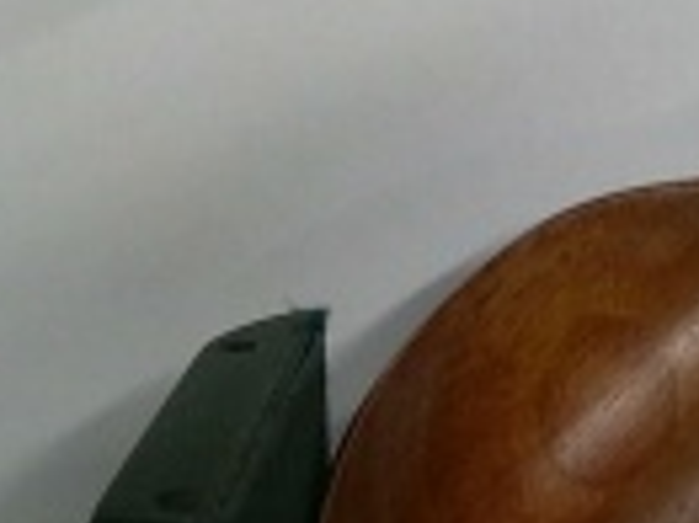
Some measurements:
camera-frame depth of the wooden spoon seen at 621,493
8.4 cm.
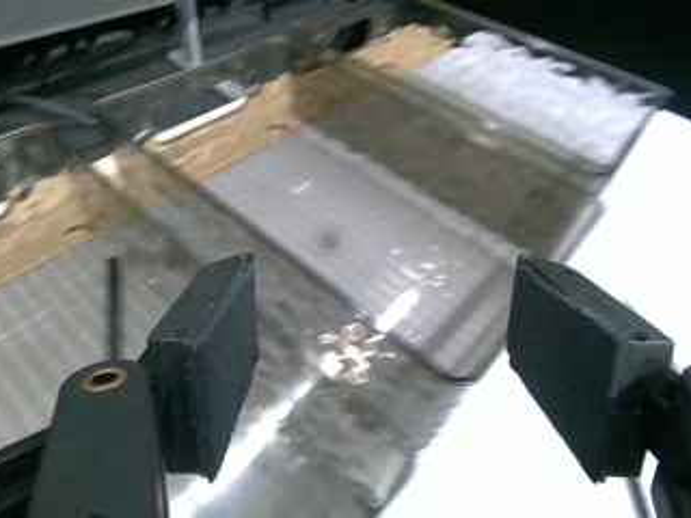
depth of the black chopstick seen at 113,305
26.4 cm.
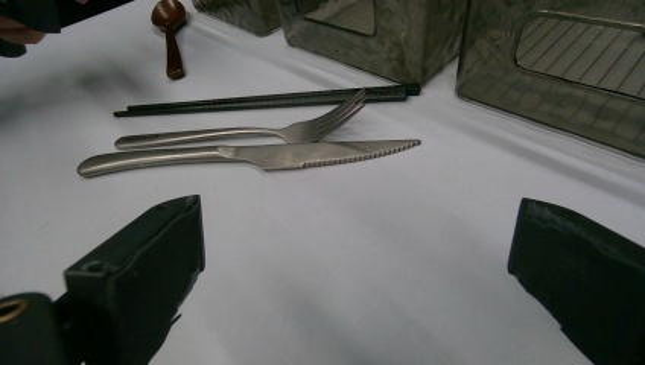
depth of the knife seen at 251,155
21.0 cm.
